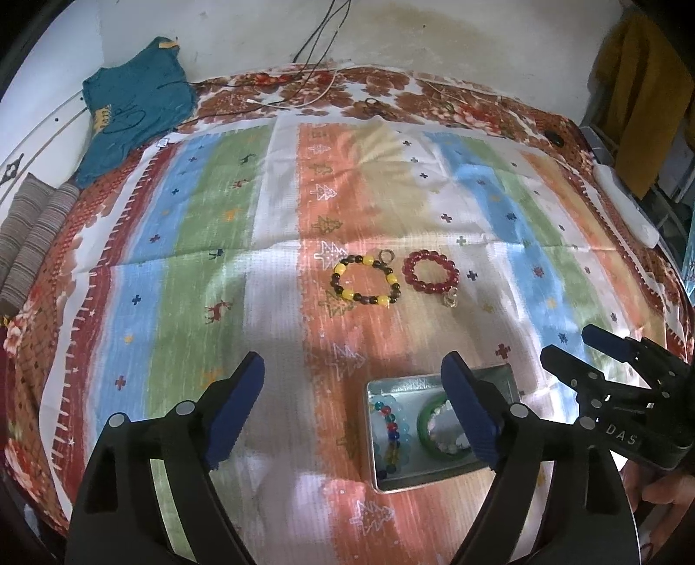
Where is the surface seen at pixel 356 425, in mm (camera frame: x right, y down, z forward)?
(4, 132, 231)

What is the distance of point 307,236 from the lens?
35.3 cm

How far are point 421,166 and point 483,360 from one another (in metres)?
0.378

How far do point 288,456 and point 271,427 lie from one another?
31 mm

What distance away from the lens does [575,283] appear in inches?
14.39

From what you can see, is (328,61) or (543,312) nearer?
(543,312)

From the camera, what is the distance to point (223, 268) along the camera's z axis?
0.300 meters

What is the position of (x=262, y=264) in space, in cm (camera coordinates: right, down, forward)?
(-10.9, -2.7, 31.2)

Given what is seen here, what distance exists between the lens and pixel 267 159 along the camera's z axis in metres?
0.440

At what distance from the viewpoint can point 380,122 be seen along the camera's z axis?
557 millimetres

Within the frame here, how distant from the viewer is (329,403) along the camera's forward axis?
0.781ft

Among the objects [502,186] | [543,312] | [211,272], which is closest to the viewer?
[211,272]

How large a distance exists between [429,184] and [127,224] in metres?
0.553

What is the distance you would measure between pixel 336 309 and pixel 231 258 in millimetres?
145

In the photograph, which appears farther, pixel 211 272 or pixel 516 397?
pixel 211 272

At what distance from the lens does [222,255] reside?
0.307 m

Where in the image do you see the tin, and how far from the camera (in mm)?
[439, 482], 153 mm

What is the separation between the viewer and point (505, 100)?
0.746 meters
